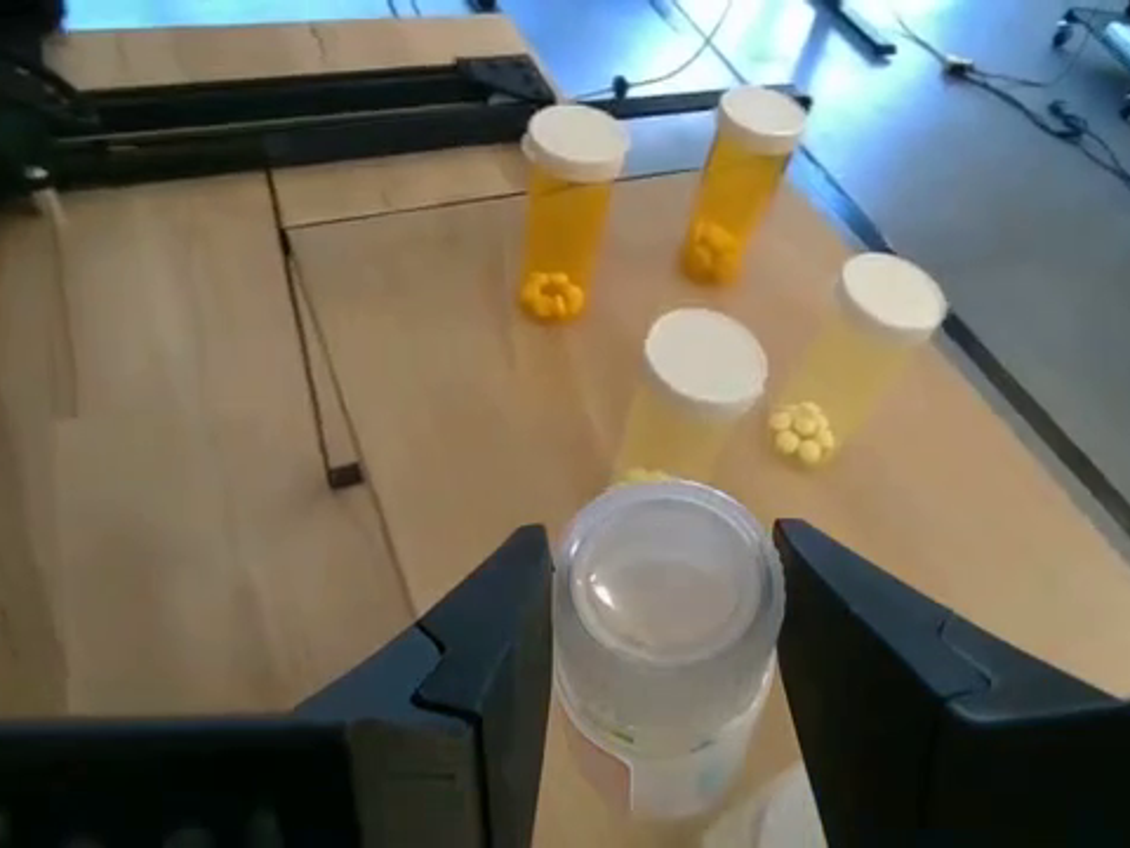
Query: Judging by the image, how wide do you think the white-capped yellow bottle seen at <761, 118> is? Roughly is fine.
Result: 2 cm
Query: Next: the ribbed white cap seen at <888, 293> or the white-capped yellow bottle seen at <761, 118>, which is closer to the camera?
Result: the ribbed white cap
